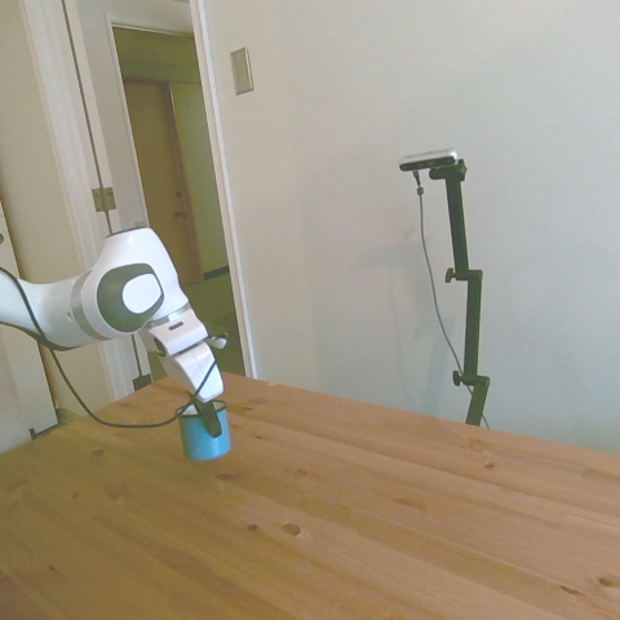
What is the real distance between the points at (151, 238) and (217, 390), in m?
0.233
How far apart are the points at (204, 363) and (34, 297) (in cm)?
24.1
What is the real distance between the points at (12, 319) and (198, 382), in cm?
25.0
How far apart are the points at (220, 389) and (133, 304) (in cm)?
17.1
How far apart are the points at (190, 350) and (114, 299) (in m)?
0.133
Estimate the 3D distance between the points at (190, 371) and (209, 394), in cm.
4.3
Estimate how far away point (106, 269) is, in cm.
65.7
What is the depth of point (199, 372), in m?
0.703
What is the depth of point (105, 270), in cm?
65.4
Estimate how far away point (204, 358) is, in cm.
70.7
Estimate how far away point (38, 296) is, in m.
0.683
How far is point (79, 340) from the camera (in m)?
0.683
